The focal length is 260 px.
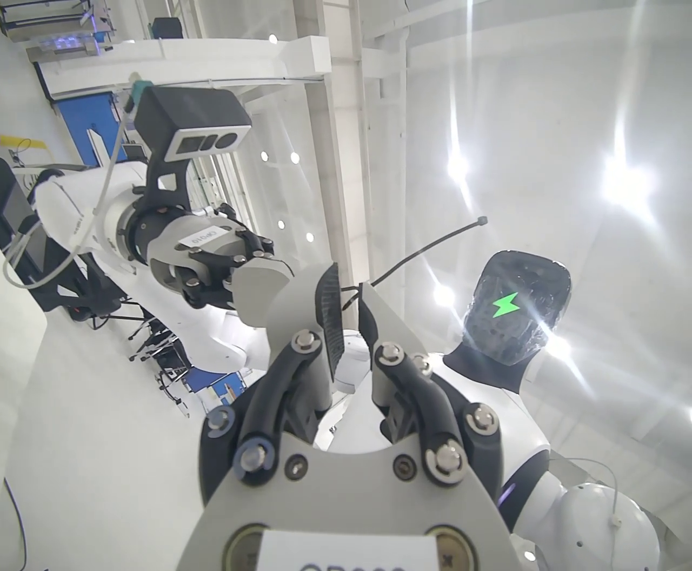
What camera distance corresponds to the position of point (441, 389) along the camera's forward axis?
0.079 m

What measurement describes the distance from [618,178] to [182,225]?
343.0 centimetres

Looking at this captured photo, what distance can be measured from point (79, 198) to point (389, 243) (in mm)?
4339

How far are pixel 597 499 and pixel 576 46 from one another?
3417 millimetres

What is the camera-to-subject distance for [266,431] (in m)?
0.063

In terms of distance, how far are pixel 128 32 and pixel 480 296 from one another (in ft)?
18.735

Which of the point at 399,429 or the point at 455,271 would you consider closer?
the point at 399,429

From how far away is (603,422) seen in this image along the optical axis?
303.1 cm

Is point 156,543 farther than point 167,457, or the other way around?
point 167,457

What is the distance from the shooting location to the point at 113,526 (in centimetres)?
156.0

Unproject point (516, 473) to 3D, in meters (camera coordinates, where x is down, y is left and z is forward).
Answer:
(0.234, -0.204, 0.304)

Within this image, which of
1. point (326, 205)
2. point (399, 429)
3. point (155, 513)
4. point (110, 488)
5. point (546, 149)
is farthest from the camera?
point (326, 205)

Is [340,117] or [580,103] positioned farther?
[340,117]

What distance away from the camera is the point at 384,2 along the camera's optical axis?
9.597 ft

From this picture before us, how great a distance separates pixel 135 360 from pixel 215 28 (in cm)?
503.0

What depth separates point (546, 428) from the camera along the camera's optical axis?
12.129 ft

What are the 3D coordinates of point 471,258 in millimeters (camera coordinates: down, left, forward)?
(-368, -1625, 3498)

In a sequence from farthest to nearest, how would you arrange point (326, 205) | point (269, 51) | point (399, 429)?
point (326, 205) > point (269, 51) > point (399, 429)

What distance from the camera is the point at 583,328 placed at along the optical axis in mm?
2912

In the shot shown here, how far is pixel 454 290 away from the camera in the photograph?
151.11 inches

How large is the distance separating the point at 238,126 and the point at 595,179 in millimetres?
3387

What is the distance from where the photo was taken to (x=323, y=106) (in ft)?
12.036

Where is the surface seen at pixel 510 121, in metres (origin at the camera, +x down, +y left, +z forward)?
(-1.745, -1.695, 2.652)
